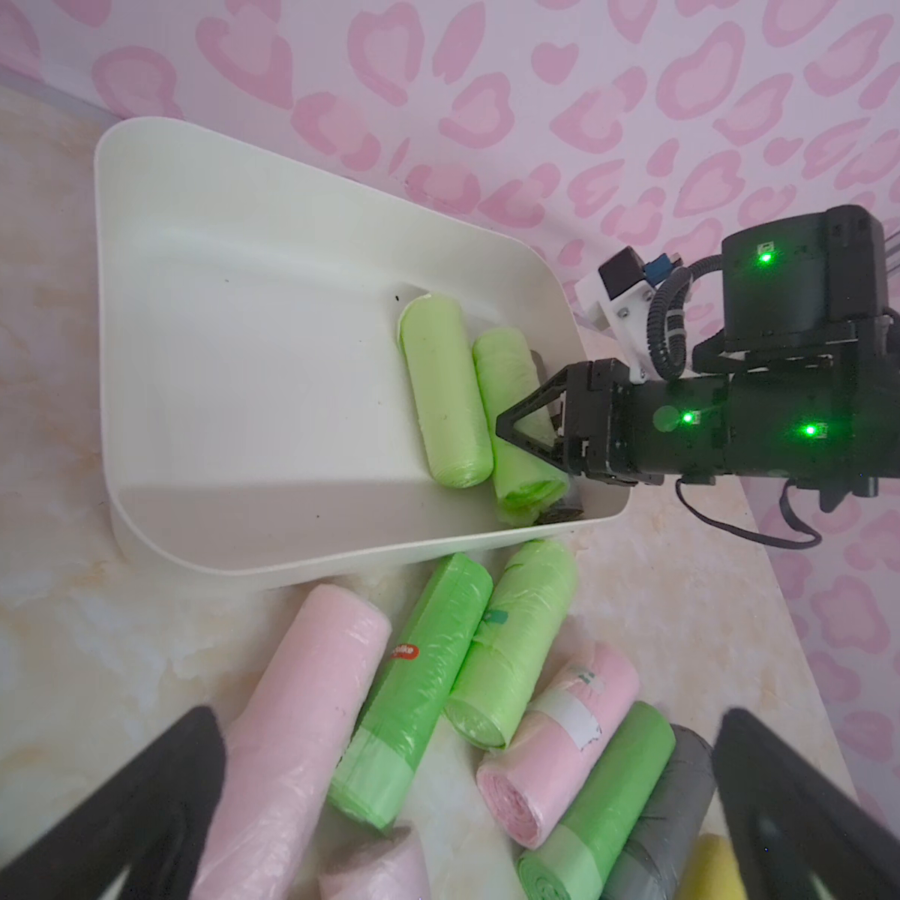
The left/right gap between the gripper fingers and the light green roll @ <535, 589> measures 5 centimeters to the right.
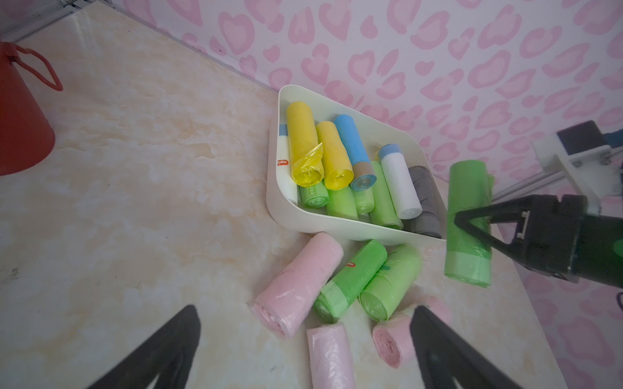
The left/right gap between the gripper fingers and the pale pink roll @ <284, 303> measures 2 centimeters to the left.
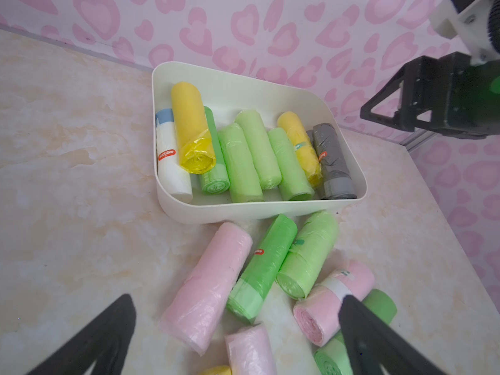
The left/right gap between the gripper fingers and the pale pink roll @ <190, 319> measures 5 centimeters to the left.
